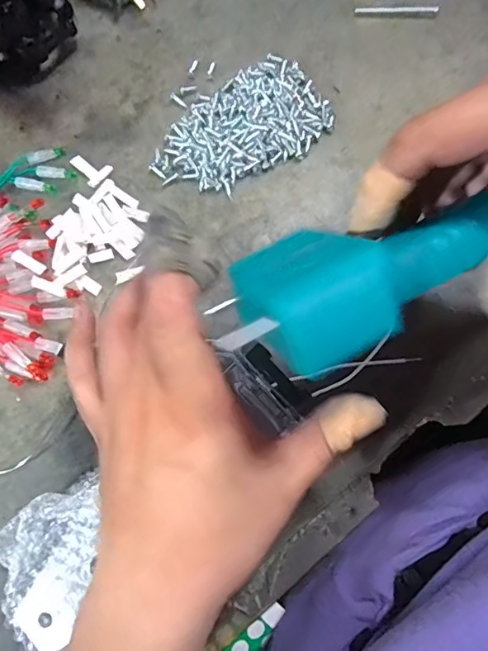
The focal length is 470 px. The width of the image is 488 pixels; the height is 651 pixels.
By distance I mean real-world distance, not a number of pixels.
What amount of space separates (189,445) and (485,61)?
35.2 cm

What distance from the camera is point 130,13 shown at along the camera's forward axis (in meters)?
0.37

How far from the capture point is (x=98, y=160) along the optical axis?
0.33 meters

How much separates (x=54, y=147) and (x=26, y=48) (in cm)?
7.5

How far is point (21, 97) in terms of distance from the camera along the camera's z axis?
35.3 cm

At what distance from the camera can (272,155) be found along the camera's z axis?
32.9cm

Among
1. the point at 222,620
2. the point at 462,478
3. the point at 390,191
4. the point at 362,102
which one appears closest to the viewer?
the point at 390,191

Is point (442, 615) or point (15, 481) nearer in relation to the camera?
point (442, 615)

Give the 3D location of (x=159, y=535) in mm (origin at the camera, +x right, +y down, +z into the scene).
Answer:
(-32, 81, 179)

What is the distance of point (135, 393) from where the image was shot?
19.8cm

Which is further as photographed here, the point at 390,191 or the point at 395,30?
the point at 395,30

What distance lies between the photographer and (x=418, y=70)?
0.35 m

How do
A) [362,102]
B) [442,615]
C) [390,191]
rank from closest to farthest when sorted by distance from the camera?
1. [390,191]
2. [442,615]
3. [362,102]

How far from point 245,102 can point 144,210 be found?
0.339ft

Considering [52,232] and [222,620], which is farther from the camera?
[52,232]

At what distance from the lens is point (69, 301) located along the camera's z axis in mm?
305

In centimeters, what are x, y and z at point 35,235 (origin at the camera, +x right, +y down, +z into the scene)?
(-13.6, -5.9, 31.2)

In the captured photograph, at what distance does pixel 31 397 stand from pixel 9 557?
89mm

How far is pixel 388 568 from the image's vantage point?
0.28 meters

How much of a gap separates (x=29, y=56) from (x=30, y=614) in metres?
0.36

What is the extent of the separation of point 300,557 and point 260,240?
19.5 cm

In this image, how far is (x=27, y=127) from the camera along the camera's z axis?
34.5 centimetres

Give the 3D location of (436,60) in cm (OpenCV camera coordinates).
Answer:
(14.2, -19.5, 35.6)
